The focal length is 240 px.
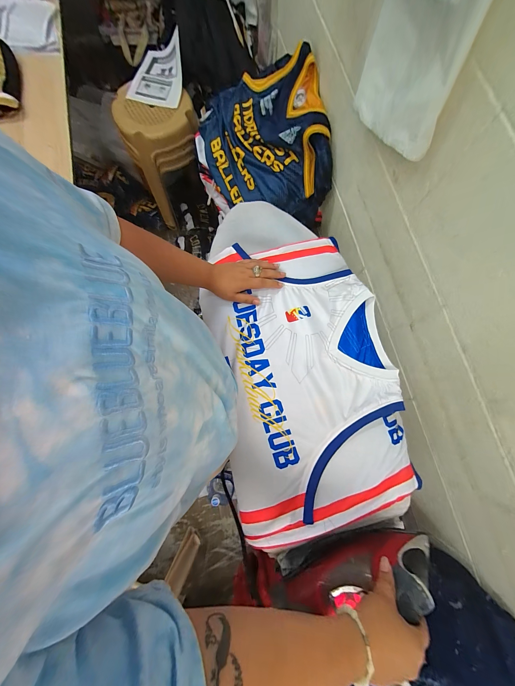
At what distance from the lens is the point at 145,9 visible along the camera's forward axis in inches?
42.14

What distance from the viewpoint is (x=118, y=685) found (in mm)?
156

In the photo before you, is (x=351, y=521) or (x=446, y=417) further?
(x=446, y=417)

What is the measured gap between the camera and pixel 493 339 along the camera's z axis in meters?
0.41

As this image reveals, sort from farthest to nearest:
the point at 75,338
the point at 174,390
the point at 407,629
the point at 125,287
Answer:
the point at 407,629
the point at 174,390
the point at 125,287
the point at 75,338

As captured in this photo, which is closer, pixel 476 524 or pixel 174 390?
pixel 174 390

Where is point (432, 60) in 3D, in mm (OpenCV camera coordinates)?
(265, -428, 361)

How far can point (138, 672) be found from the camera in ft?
0.56

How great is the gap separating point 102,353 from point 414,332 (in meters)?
0.66

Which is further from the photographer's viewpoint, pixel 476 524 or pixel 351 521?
pixel 476 524

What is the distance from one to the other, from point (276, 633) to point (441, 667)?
0.47 metres

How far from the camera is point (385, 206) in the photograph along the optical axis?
58.4cm

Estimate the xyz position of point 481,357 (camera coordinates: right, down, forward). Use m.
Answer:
(0.420, 0.027, 0.447)

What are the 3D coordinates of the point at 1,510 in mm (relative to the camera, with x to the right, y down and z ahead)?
(-119, 78, 111)

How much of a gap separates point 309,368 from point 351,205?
0.54 meters

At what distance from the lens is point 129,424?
0.16 m

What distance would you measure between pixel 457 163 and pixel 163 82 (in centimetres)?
118.4

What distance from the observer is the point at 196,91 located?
1002mm

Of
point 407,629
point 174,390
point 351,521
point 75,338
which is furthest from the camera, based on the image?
point 351,521

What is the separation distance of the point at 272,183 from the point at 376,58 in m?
0.38

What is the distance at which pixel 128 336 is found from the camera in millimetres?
177

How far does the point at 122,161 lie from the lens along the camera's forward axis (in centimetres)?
127.0

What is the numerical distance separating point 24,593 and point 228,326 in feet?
1.48
